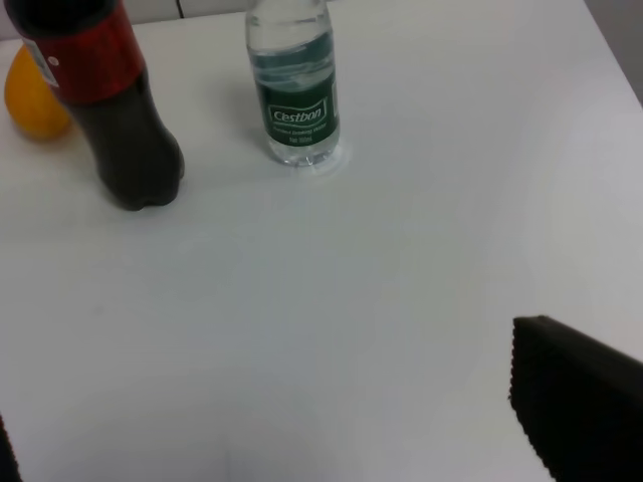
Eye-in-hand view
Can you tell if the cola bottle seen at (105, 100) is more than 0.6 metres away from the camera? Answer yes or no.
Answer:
no
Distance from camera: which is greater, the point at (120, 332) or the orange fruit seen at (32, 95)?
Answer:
The orange fruit seen at (32, 95) is deeper.
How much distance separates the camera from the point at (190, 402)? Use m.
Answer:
Approximately 0.352 metres.
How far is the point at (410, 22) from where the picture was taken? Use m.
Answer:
Around 0.561 metres.
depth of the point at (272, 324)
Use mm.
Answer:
It's 379 millimetres away.
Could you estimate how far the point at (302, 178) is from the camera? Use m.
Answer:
Somewhere near 0.453 metres.
